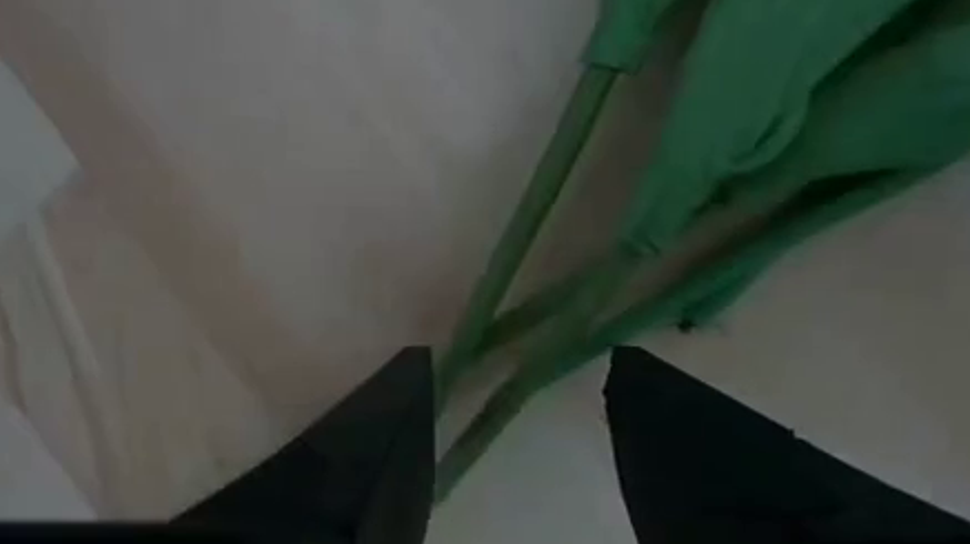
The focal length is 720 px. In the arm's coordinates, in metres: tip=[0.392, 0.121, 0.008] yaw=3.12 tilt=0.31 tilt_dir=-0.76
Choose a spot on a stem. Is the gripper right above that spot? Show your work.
Stem: pixel (524, 371)
Where the gripper would land: (538, 351)
Error right in the image ~ -0.002 m
Error up in the image ~ -0.004 m
Image right, in the arm's axes = (cos(yaw), sin(yaw)) = (cos(3.12), sin(3.12)) = (-1.000, 0.022)
Image up, in the arm's axes = (-sin(yaw), cos(yaw)) = (-0.022, -1.000)
Move = error right * image right + error up * image up = -0.002 * (-1.000, 0.022) + (-0.004) * (-0.022, -1.000) = (0.002, 0.004) m
New position = tip + move = (0.392, 0.121) + (0.002, 0.004) = (0.394, 0.125) m
Distance to move = sqrt(0.002**2 + 0.004**2) = 0.004 m
Lined up (within 0.02 m)? 0.004 < 0.02, so yes
